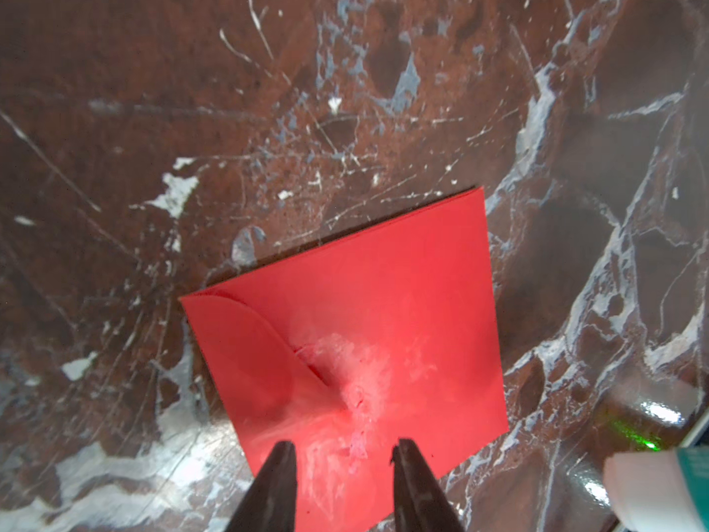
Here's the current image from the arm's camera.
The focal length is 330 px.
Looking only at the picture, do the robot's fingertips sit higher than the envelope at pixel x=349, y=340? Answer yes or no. No.
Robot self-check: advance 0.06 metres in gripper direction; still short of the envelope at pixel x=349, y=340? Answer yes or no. No.
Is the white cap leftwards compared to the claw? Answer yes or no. No.
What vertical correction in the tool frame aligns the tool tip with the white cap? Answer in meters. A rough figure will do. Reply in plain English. In the end effector's frame, the white cap's up/down displacement from the approach line is 0.01 metres down.
